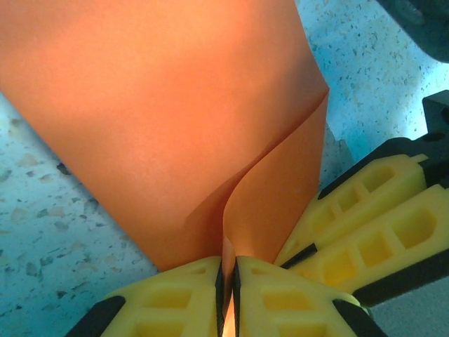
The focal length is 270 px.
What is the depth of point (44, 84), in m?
0.067
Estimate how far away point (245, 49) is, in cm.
9.6
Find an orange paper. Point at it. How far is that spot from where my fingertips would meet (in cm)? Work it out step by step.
Where the fingertips would meet: at (228, 268), depth ≈ 9.3 cm
Orange paper: at (183, 108), depth ≈ 8.5 cm
Ahead = object depth − fingertip depth = 8.5 − 9.3 = -0.8 cm
Right of the fingertips ≈ -1.4 cm
Down from the fingertips ≈ -5.3 cm
Total distance = √(ahead² + right² + down²) = √((-0.8)² + (-1.4)² + (-5.3)²) = 5.5 cm
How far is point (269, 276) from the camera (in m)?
0.073
